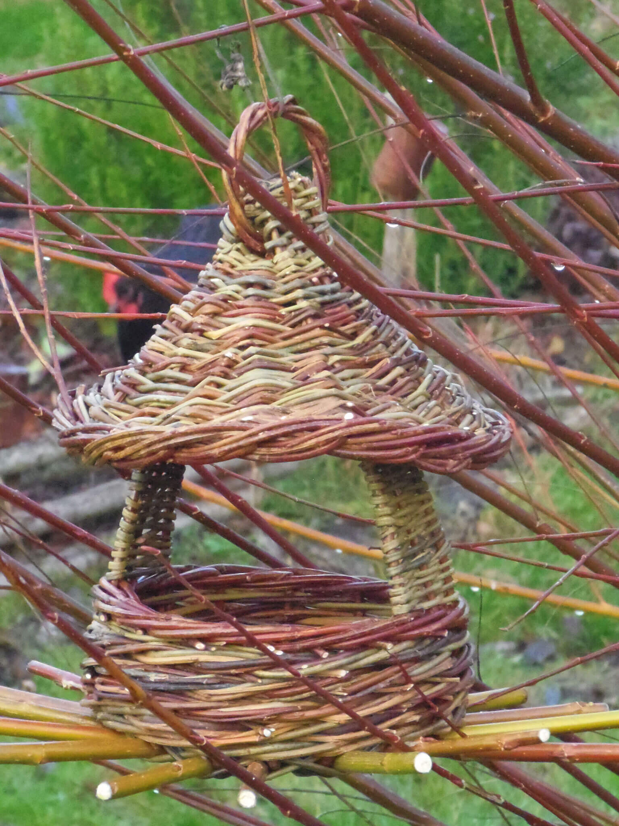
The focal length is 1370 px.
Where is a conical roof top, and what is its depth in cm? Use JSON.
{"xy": [279, 366], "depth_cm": 74.5}
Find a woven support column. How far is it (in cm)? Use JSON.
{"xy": [410, 538], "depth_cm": 79.9}
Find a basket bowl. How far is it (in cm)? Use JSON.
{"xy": [255, 684], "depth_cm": 74.8}
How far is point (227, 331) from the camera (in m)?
0.761
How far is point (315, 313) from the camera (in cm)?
77.2
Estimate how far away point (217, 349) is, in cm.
76.0
